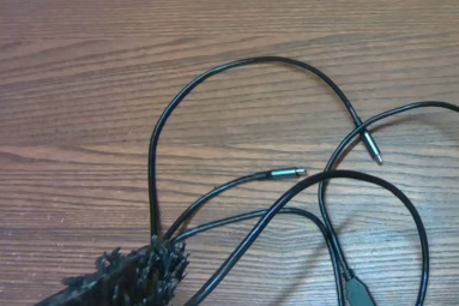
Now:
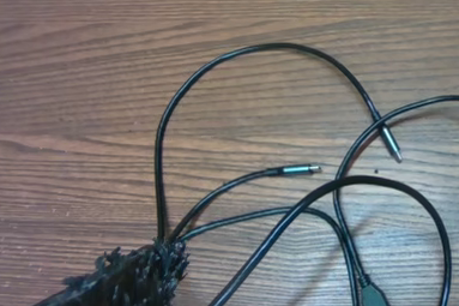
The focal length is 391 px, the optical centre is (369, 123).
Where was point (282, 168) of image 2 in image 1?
[270, 172]
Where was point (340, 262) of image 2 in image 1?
[326, 258]
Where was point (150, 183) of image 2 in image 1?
[143, 188]
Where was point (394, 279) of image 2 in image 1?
[377, 273]
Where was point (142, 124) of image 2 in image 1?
[135, 133]
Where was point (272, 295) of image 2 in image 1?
[261, 292]
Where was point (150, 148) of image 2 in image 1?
[143, 156]
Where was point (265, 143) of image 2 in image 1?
[254, 149]
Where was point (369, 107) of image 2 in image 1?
[352, 114]
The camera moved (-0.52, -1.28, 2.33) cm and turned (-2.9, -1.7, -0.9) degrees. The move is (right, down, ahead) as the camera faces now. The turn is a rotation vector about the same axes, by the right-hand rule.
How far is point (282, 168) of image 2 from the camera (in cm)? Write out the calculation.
Same point in image 1: (270, 172)
Lens distortion: small
Corrected for the turn = (270, 172) rotated by (2.9, 1.7, 0.9) degrees = (282, 150)
Disparity in y = 150 - 168 = -18 px
Pixels from centre = 150 - 123 = 27 px
Depth = (focal length * move down - pixels from centre * move ahead) / disparity = (391 * (-1.28) - 27 * 2.33) / (-18) = (-500.48 - 62.91) / (-18) = -563.39 / (-18) = 31.3 cm
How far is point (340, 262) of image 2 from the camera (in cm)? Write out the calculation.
Same point in image 1: (326, 258)
Lens distortion: small
Corrected for the turn = (326, 258) rotated by (2.9, 1.7, 0.9) degrees = (336, 235)
Disparity in y = 235 - 262 = -27 px
Pixels from centre = 235 - 123 = 112 px
Depth = (focal length * move down - pixels from centre * move ahead) / disparity = (391 * (-1.28) - 112 * 2.33) / (-27) = (-500.48 - 260.96) / (-27) = -761.44 / (-27) = 28.2 cm
